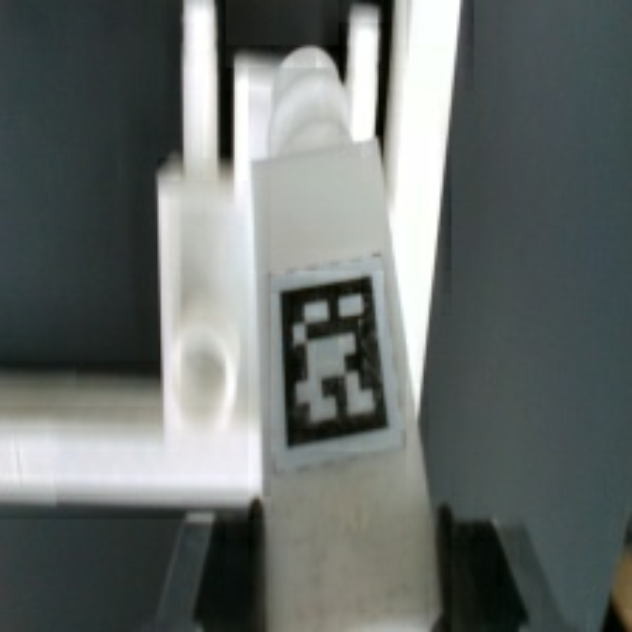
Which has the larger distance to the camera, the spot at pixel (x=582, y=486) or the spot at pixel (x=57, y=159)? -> the spot at pixel (x=582, y=486)
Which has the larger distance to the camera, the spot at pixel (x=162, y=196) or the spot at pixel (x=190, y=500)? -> the spot at pixel (x=190, y=500)
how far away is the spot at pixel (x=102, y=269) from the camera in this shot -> 8.6 in
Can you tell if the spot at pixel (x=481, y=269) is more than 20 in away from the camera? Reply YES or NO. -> NO
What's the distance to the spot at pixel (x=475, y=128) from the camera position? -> 8.7 in
